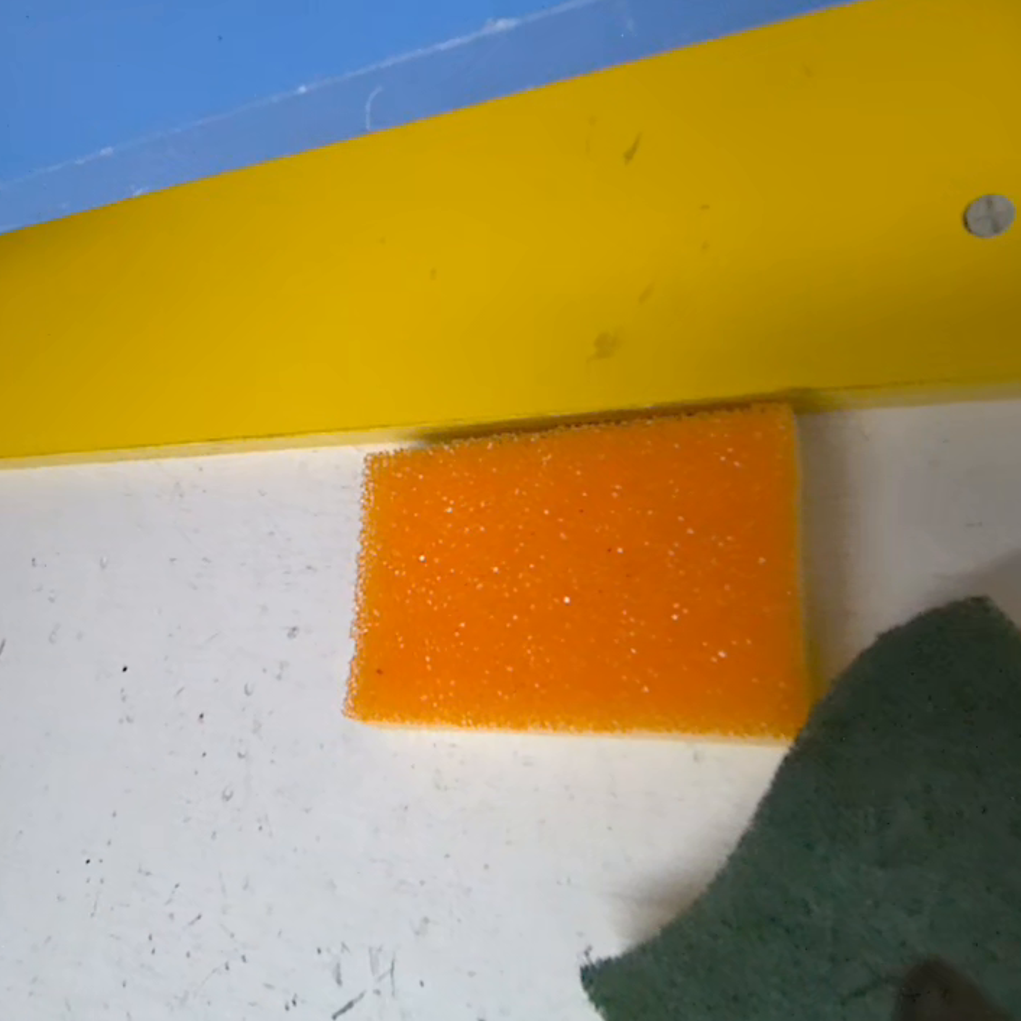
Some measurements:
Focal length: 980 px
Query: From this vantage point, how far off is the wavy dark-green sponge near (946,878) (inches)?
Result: ~7.0 in.
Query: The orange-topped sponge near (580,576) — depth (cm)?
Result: ~23.3 cm.
